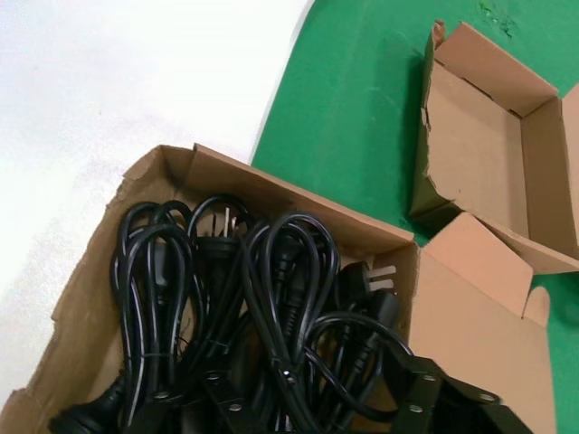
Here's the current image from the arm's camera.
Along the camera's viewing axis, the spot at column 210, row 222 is 26.7 centimeters out.
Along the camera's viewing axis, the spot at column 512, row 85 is 46.0 centimeters out.
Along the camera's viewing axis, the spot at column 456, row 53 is 43.9 centimeters out.
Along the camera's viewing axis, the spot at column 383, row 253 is 30.0 centimeters out.
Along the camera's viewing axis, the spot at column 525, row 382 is 33.0 centimeters out.
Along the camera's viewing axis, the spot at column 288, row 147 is 32.2 centimeters out.
